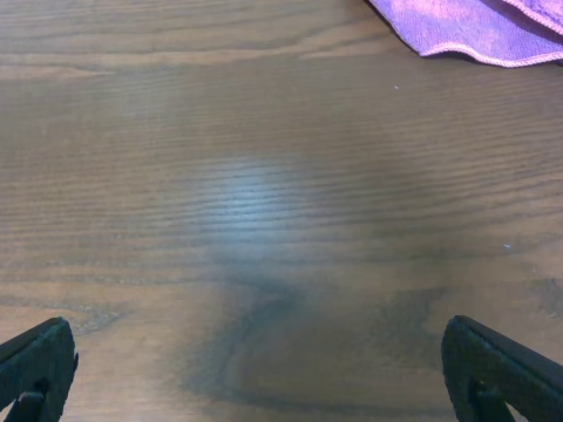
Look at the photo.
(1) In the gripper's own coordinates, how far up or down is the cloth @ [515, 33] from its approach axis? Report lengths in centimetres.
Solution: About 7.4 centimetres up.
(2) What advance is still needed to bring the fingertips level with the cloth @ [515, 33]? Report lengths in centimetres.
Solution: 22.6 centimetres forward.
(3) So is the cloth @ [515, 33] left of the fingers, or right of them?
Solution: Confirmed: right.
